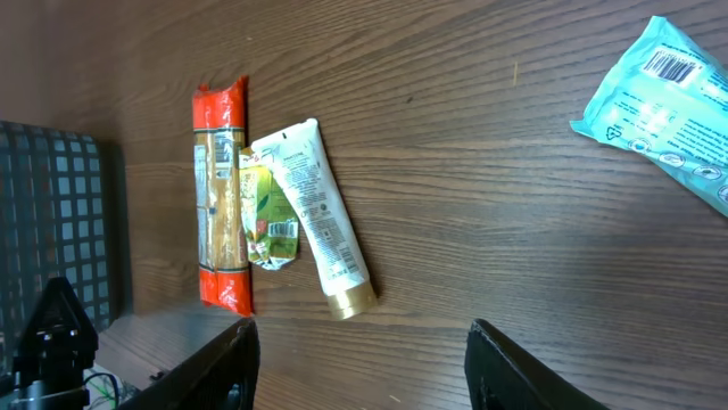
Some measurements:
Question: Picture this frame reflected across its horizontal center line. On which side of the gold cap at (353,301), right or left, does the teal packet at (655,114) land?
Answer: right

Question: Would the teal packet at (655,114) get closer to the centre if the camera's view shifted left?
Answer: no

Question: To drag the orange-red long packet at (218,104) toward the middle of the image, which side of it do you hold, left or right?
Answer: right

Question: If a tag for the gripper must sit beside it facing away from the green packet at (266,210), should it go on the gripper's left or right side?
Answer: right

